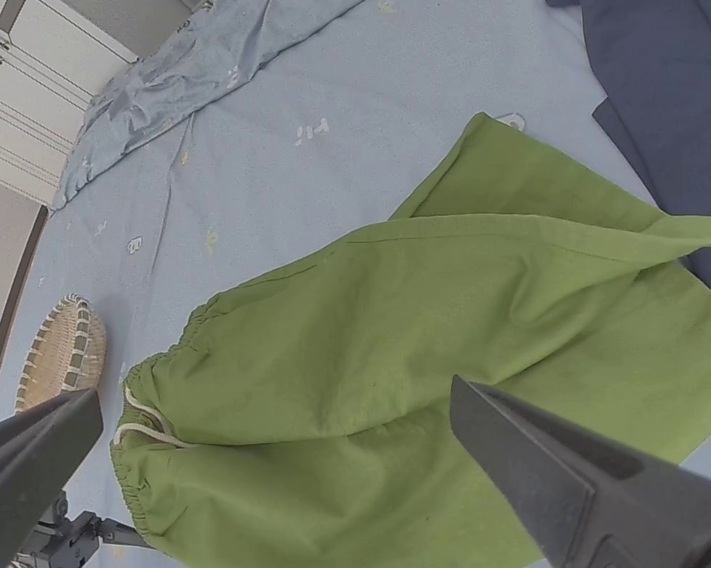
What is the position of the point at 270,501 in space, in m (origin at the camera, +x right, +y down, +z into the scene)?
(-0.054, 0.160, 0.256)

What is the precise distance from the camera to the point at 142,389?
1.090ft

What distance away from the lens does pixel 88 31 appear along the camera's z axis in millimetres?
882

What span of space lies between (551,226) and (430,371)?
11.6cm

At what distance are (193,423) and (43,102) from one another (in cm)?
169.2

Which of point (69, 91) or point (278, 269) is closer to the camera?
point (278, 269)

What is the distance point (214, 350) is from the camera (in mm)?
357

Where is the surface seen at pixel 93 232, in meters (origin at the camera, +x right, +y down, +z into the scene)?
(-0.616, -0.104, 0.745)

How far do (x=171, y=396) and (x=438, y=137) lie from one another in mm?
344

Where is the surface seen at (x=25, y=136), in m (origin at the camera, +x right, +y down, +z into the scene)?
(-1.610, -0.674, 1.287)

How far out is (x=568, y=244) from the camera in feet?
0.661

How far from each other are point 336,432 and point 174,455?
5.35 inches

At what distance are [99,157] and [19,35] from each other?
28.97 inches

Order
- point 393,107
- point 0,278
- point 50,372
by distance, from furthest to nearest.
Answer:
point 0,278 → point 50,372 → point 393,107

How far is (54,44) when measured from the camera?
88.9 cm

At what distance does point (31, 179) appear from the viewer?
5.278 ft

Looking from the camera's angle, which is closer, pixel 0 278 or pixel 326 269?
pixel 326 269

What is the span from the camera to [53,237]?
0.948m

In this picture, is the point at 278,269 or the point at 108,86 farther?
the point at 108,86

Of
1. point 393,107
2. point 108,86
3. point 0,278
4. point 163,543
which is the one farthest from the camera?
point 0,278

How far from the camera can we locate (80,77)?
1057 millimetres

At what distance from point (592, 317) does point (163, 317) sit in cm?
48.7

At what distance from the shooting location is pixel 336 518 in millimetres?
251
